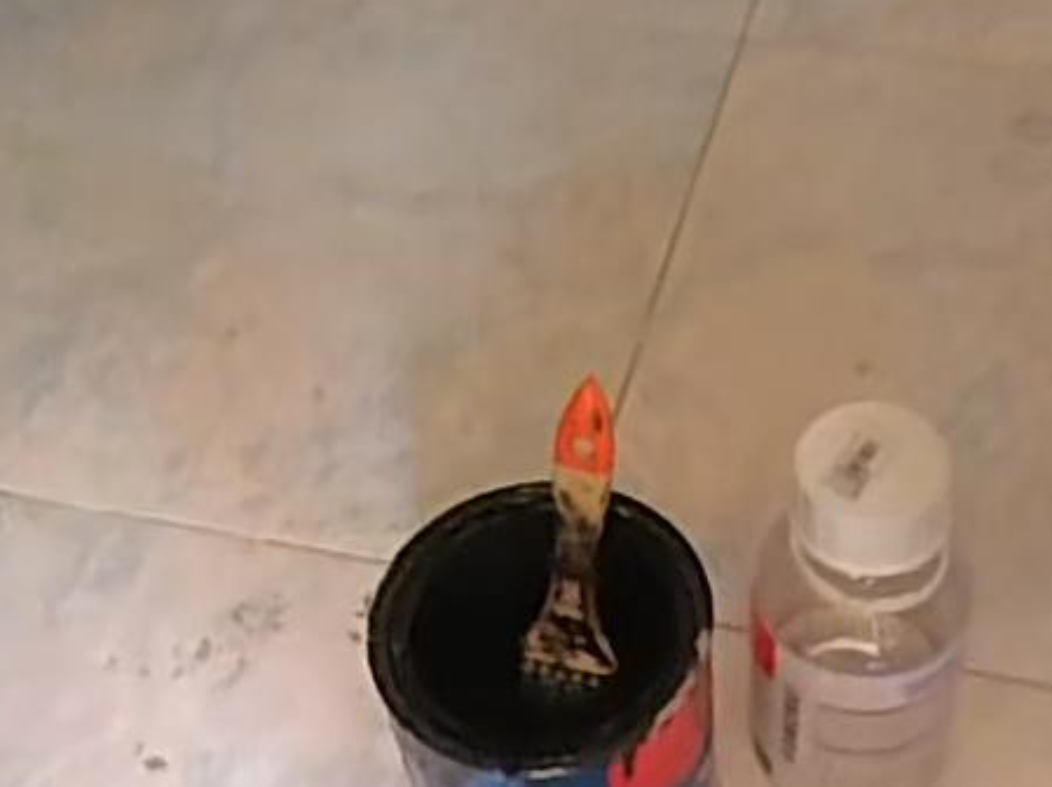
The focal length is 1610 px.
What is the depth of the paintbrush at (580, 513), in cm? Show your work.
Edges: (578, 385), (578, 689)
True span parallel to the image plane ≈ 10.2 cm
Span in pixels = 689 - 385 = 304 px
Depth = focal length × true span / span in pixels = 1610 × 10.2 / 304 = 54.0 cm
